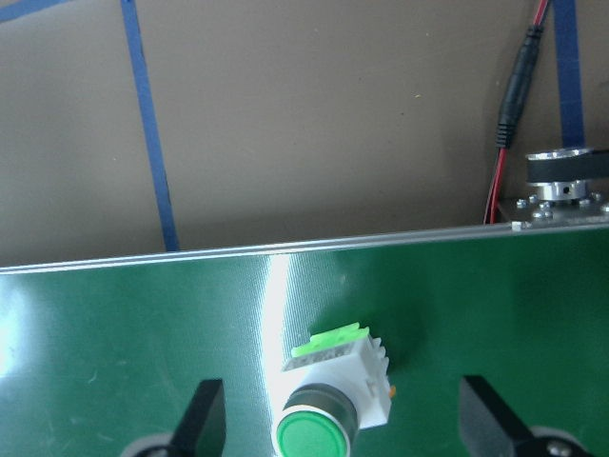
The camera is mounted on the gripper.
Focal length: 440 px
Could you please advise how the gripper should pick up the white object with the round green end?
Grip it gently by its sides
how far apart the button seen at <334, 399> and point <587, 356>
Measure in cm.
10.1
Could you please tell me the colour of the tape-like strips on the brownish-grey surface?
Blue
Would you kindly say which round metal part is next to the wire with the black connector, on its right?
A pulley-like metal wheel
